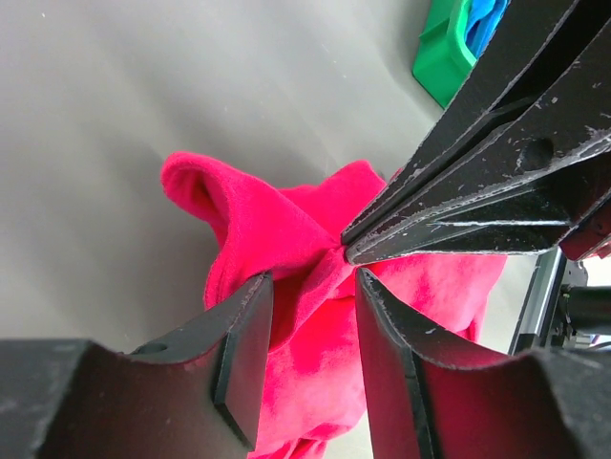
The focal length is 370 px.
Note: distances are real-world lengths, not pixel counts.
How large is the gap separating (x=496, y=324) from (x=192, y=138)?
370 mm

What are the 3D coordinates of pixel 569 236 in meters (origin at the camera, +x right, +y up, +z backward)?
(0.094, -0.002, -0.134)

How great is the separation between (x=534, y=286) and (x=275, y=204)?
0.45 meters

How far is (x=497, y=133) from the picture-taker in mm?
105

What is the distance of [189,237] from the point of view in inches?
8.56

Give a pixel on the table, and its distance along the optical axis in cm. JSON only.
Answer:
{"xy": [133, 105], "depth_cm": 20.8}

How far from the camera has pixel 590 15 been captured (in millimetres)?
84

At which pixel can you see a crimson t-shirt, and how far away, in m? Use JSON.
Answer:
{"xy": [250, 216], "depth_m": 0.142}

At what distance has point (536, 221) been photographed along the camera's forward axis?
12.9 cm

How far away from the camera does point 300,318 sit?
0.510ft

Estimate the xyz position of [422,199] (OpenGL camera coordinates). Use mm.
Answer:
(37, 10, -124)

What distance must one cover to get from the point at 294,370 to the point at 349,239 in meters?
0.09

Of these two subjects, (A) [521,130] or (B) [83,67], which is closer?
(A) [521,130]

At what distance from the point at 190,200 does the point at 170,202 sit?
37mm

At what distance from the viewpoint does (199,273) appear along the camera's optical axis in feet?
0.71

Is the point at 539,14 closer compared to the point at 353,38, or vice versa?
the point at 539,14

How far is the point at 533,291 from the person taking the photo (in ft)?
1.55

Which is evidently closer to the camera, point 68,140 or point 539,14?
point 539,14

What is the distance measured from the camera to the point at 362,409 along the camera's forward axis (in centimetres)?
22.3
